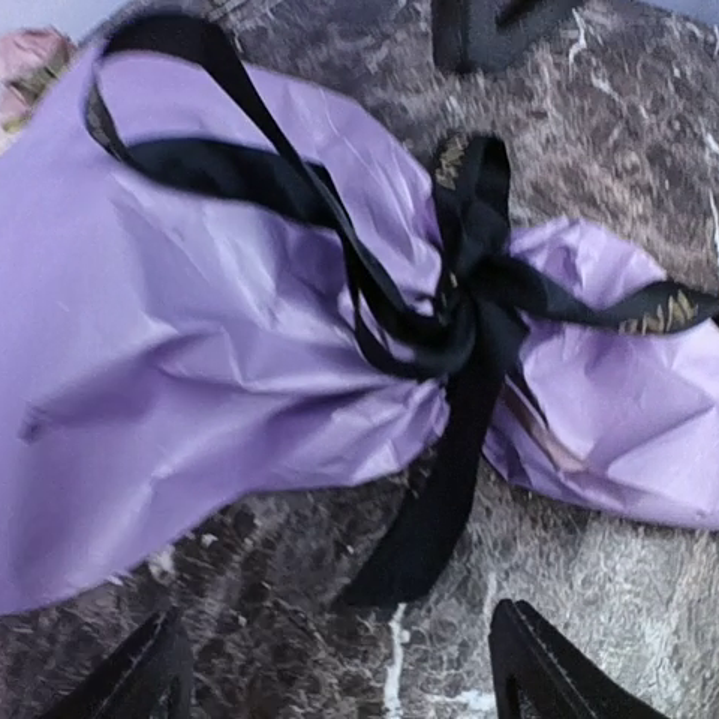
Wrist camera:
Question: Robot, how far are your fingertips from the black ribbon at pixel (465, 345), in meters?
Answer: ~0.098 meters

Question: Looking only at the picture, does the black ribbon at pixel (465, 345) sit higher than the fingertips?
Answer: yes

